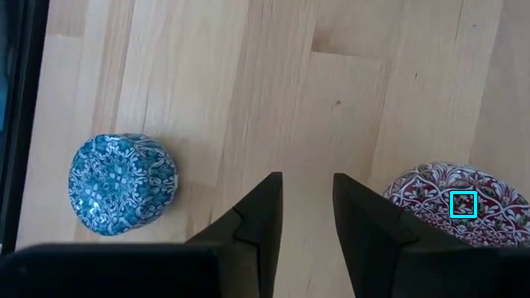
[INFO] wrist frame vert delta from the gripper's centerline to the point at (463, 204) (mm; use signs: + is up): -8
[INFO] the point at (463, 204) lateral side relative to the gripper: right
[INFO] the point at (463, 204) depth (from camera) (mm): 112
